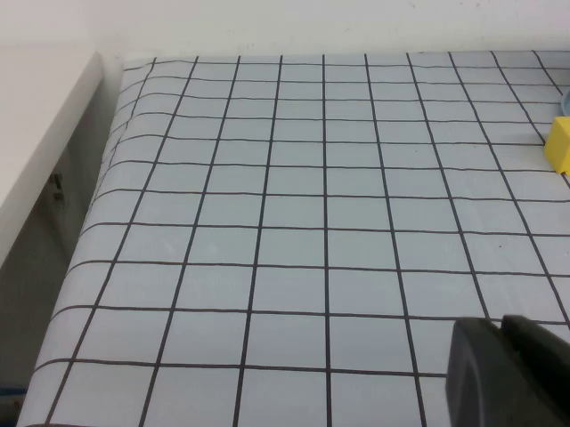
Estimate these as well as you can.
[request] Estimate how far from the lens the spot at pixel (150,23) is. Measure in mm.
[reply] It's 611 millimetres away.
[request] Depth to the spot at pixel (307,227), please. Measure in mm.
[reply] 406 millimetres.
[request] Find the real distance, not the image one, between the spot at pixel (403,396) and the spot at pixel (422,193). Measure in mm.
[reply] Roughly 182 millimetres.
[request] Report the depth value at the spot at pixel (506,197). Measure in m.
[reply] Somewhere near 0.422 metres.
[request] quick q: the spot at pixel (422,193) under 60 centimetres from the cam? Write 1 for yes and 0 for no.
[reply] 1
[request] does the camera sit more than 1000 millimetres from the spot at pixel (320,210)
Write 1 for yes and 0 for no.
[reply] 0
